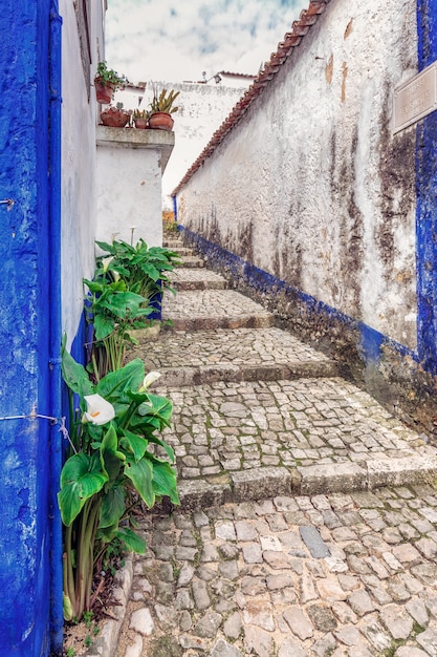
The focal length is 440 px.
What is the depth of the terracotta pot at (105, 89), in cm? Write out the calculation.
Endpoints: (101, 80), (101, 104)
Actual span ≈ 25.9 cm
Apparent span = 104 - 80 = 24 px
Depth = focal length * actual span / apparent span = 440 * 25.9 / 24 = 474.8 cm
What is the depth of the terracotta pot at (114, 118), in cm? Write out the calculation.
Endpoints: (100, 117), (130, 117)
Actual span ≈ 34.4 cm
Apparent span = 130 - 100 = 30 px
Depth = focal length * actual span / apparent span = 440 * 34.4 / 30 = 504.5 cm
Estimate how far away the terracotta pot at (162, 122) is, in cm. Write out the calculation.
Endpoints: (148, 121), (173, 121)
Actual span ≈ 29.5 cm
Apparent span = 173 - 148 = 25 px
Depth = focal length * actual span / apparent span = 440 * 29.5 / 25 = 519.2 cm
